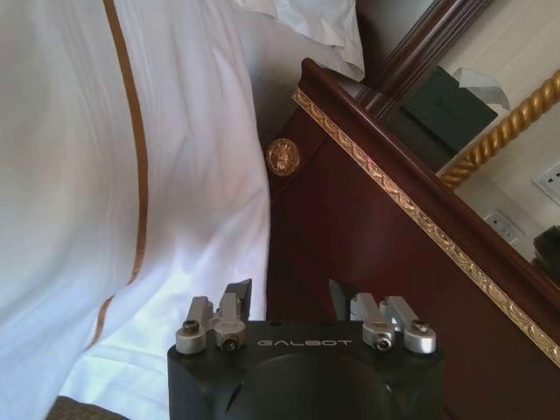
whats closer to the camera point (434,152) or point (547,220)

point (434,152)

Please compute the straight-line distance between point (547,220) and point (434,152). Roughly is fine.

17 in

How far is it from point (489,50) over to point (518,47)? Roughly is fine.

2 in

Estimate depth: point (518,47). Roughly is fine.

29 in

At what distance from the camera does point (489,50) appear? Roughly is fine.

30 in

